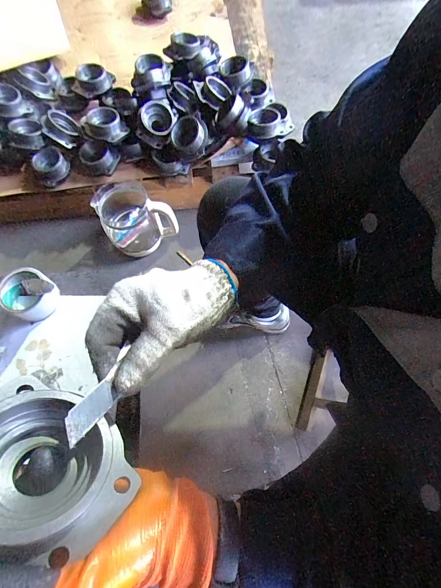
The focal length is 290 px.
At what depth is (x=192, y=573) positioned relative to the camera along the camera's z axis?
0.166 metres

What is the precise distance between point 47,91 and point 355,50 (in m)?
1.265

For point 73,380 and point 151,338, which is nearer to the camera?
point 151,338

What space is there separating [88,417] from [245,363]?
2.116 ft

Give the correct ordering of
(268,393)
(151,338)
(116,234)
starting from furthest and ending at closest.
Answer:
(116,234), (268,393), (151,338)

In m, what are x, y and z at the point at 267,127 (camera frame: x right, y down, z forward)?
(0.128, -0.432, 0.852)

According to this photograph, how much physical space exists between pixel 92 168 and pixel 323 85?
0.981 m

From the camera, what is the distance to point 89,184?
0.952 meters

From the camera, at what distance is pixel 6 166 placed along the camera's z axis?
972mm

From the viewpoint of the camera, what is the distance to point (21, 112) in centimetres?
95.6

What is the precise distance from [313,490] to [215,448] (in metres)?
0.433

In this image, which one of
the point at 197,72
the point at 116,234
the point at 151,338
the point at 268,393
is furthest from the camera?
the point at 197,72

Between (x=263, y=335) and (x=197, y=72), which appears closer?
(x=263, y=335)

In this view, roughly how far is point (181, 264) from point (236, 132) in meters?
0.401

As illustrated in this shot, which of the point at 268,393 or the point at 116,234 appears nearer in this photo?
the point at 268,393

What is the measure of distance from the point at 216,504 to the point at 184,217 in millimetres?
947

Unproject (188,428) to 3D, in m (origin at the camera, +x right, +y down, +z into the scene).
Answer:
(-0.082, 0.357, 0.716)

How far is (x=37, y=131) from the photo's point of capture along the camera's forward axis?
0.906m

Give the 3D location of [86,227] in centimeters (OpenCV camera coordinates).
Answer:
(-47.2, -21.8, 108.1)

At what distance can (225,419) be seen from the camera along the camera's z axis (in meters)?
0.735

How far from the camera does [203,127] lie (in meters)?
0.867

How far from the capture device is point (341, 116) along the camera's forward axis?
292mm

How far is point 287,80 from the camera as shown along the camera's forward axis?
1.283 m
